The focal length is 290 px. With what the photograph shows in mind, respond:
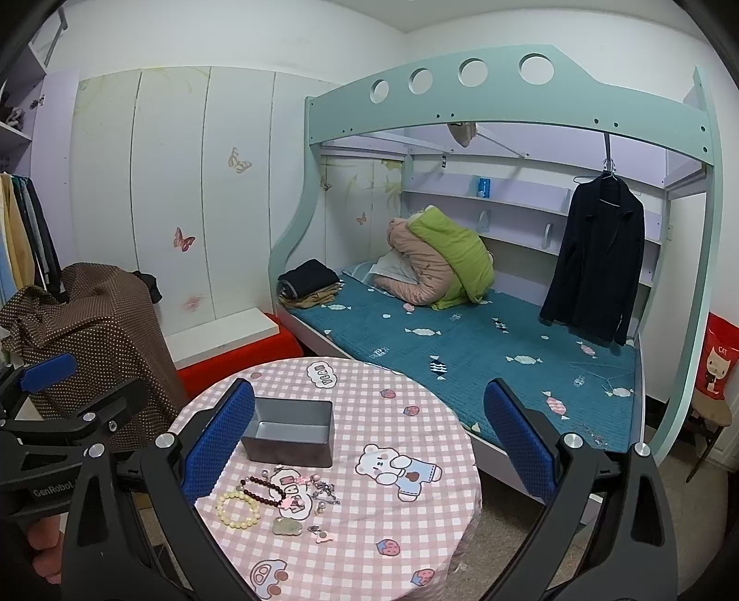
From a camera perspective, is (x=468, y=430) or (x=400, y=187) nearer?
(x=468, y=430)

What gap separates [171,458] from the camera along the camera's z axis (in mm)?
59

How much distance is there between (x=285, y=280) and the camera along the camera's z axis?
1.536 metres

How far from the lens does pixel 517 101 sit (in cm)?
63.3

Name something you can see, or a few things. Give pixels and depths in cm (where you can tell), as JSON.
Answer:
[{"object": "pink checked cloth", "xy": [407, 416], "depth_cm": 50.2}, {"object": "cream bead bracelet", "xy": [237, 509]}, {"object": "empty grey metal box", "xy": [290, 432], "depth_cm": 45.5}, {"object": "pale green pendant", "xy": [287, 526], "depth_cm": 28.5}, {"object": "dark red bead bracelet", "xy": [262, 490]}]

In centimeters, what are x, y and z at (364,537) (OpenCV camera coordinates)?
(-0.6, 31.4, 28.2)

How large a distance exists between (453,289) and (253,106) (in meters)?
1.526

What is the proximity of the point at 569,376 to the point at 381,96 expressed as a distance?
4.880ft

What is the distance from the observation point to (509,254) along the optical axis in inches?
67.07

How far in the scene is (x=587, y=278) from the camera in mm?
1123

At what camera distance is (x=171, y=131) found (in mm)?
971

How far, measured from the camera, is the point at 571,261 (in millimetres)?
1187

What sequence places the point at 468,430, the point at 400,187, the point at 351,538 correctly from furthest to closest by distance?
1. the point at 400,187
2. the point at 468,430
3. the point at 351,538

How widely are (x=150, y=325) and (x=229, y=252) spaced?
703 mm

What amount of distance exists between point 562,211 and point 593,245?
0.368 meters

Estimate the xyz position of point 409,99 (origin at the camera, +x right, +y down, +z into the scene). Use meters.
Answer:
(0.161, -0.795, 0.920)

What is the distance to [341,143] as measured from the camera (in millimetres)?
1624

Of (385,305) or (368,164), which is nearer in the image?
(385,305)
